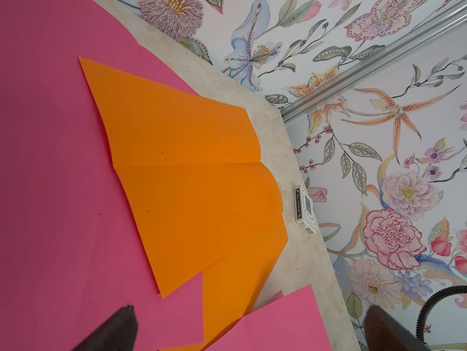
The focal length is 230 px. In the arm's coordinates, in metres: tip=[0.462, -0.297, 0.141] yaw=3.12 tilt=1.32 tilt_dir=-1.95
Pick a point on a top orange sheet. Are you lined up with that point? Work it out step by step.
Top orange sheet: at (180, 165)
Spot straight below the gripper: (99, 344)
Offset right in the image: about 0.025 m
Offset up in the image: about 0.166 m
Image right, in the arm's axes = (cos(yaw), sin(yaw)) = (cos(3.12), sin(3.12)) = (-1.000, 0.022)
Image up, in the arm's axes = (-sin(yaw), cos(yaw)) = (-0.022, -1.000)
Move = offset right * image right + offset up * image up = 0.025 * (-1.000, 0.022) + 0.166 * (-0.022, -1.000) = (-0.029, -0.165) m
Target = tip + move = (0.462, -0.297) + (-0.029, -0.165) = (0.433, -0.462) m
Length of the move = sqrt((-0.029)^2 + (-0.165)^2) = 0.168 m
Lined up (within 0.02 m)? 0.168 >= 0.02, so no
